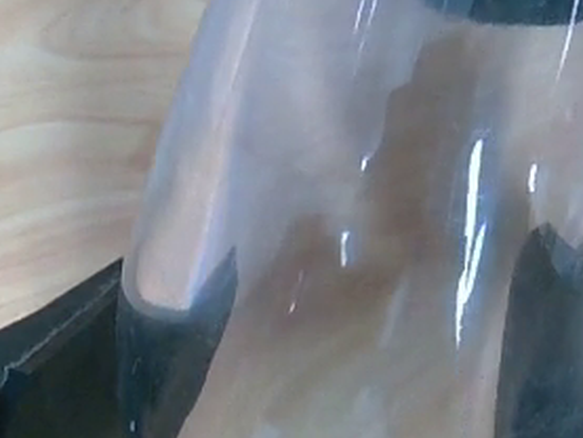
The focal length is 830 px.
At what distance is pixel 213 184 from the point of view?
0.099m

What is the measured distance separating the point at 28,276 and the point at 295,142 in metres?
0.090

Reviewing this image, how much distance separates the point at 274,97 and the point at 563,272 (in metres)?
0.039

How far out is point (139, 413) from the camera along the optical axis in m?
0.109

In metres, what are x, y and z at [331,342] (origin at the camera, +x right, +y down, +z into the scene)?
(0.005, 0.014, 0.096)

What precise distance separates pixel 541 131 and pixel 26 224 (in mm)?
108

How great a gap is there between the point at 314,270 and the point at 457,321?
0.057 ft

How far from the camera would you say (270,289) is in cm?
9.7

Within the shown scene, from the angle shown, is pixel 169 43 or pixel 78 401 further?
pixel 169 43

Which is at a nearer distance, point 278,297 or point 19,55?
point 278,297

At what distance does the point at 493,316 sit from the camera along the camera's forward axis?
0.309ft

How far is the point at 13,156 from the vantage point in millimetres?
160

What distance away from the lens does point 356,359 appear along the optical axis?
95 millimetres

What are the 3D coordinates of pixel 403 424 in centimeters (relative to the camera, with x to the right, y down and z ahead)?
(1.3, 2.4, 9.6)

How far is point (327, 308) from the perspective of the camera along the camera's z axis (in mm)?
95

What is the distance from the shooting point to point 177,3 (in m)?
0.148

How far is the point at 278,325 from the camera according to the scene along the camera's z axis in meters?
0.097

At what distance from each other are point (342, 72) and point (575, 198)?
0.031m

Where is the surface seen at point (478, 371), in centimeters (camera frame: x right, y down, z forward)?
(2.2, 1.8, 9.6)

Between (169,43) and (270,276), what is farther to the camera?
(169,43)

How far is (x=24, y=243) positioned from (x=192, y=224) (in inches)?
2.94
